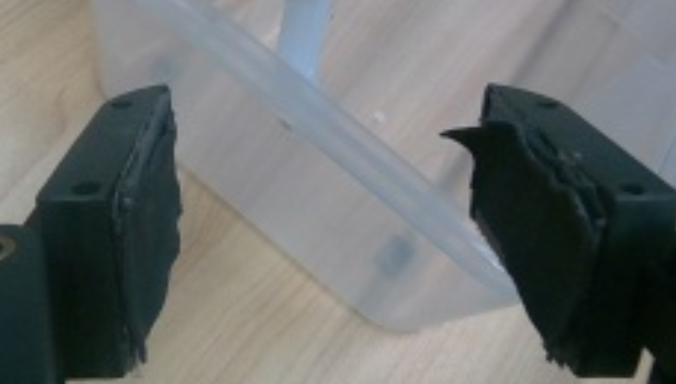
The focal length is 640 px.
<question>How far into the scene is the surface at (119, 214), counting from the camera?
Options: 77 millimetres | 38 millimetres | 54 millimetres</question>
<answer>77 millimetres</answer>
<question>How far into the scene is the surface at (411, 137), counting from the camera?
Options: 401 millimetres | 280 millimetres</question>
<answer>280 millimetres</answer>
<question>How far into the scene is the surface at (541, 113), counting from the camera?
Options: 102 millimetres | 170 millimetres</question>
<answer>102 millimetres</answer>
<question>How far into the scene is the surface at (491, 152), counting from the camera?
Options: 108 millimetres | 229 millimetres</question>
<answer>108 millimetres</answer>
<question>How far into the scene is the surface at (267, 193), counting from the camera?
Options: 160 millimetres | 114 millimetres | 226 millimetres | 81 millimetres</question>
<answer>226 millimetres</answer>
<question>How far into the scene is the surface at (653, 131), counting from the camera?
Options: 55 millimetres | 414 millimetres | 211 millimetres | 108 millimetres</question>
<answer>211 millimetres</answer>
